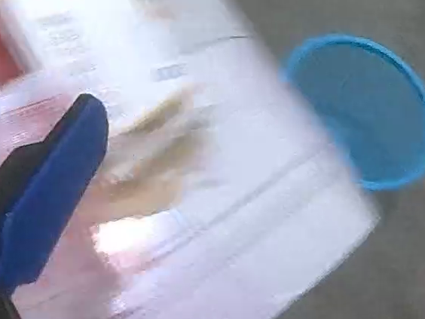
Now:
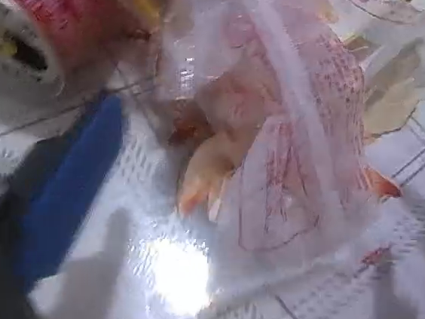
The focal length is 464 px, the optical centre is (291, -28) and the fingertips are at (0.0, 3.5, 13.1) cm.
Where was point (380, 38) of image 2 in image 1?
[131, 148]
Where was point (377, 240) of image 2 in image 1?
[131, 301]
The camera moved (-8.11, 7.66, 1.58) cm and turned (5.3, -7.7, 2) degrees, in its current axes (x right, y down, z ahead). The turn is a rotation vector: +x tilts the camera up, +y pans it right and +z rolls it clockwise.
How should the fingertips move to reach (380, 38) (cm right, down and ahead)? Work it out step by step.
In image 1: (131, 148)
Lens distortion: too large to triangulate
Depth by eye ≈ 19.4 cm
Right of the camera = (x − centre x) × depth / focal length = (380 − 291) × 19.4 / 464 = 3.7 cm
Down from the camera = (y − centre y) × depth / focal length = (38 − (-28)) × 19.4 / 464 = 2.8 cm
From the fingertips = (right, down, depth) − fingertips = (3.7, 2.8, 19.4) − (0.0, 3.5, 13.1) = (3.7, -0.7, 6.3) cm
Between the fingers? no
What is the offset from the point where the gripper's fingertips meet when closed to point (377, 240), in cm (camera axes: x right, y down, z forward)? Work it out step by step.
In image 1: (131, 301)
Lens distortion: too large to triangulate
Depth by eye ≈ 15.1 cm
Right of the camera ≈ 3.2 cm
Down from the camera ≈ 10.1 cm
From the fingertips = (right, down, depth) − fingertips = (3.2, 10.1, 15.1) − (0.0, 3.5, 13.1) = (3.2, 6.6, 2.0) cm
Between the fingers? no
